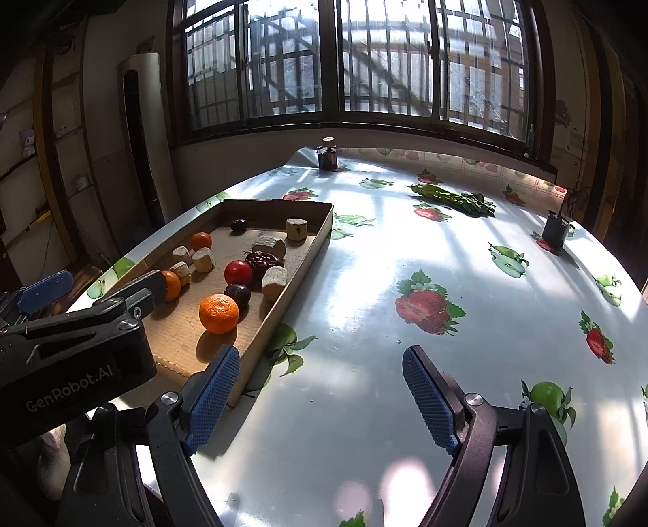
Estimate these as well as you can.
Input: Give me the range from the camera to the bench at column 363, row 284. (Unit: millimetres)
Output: 264
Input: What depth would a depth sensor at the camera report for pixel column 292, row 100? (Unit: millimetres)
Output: 1302
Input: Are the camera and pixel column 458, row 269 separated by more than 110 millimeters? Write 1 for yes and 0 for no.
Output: 1
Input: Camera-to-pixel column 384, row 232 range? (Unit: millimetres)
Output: 356
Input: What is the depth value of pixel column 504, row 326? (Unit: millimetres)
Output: 202
